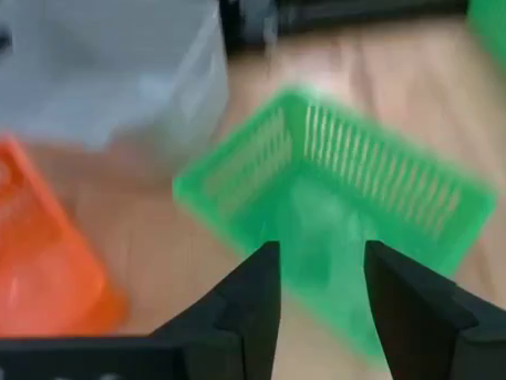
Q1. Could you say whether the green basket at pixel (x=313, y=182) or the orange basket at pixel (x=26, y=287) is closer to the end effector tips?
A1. green basket

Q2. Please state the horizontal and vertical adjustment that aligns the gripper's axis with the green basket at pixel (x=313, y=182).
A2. 0.4 cm right, then 2.9 cm down

